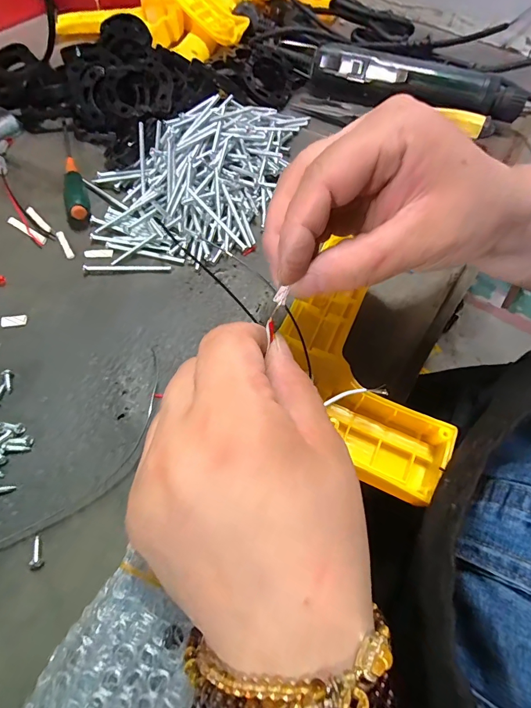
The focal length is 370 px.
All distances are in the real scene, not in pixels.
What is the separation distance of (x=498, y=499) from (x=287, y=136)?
1.136ft

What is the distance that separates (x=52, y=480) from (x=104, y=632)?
8.3 cm

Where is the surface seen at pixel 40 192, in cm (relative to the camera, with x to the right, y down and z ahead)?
(-18.4, -13.2, 30.5)

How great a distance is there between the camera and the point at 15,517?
18.8 cm

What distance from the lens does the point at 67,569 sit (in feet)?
0.581

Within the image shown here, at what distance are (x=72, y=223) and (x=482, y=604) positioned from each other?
0.335 meters

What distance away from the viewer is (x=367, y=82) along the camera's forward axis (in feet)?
1.240

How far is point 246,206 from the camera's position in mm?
294

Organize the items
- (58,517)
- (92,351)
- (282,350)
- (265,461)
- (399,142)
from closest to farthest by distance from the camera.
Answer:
(265,461) → (399,142) → (282,350) → (58,517) → (92,351)

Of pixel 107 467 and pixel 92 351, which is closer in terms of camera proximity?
pixel 107 467

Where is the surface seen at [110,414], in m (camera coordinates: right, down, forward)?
(-0.090, 0.035, 0.216)

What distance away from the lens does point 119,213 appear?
0.970 feet

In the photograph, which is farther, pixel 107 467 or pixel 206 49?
pixel 206 49

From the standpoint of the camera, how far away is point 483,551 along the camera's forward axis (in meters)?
0.143

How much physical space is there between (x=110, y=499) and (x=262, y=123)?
0.332m

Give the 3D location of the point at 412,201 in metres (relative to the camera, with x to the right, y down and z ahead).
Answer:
(0.060, -0.062, 0.153)

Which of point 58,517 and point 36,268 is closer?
point 58,517

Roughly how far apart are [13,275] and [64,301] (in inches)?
1.79

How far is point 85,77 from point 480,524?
1.432 feet

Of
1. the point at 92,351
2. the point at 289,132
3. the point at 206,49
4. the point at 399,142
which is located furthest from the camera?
the point at 206,49

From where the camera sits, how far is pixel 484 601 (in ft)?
0.439

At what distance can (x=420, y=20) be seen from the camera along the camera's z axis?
1.728 ft

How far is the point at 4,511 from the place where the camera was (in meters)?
0.188
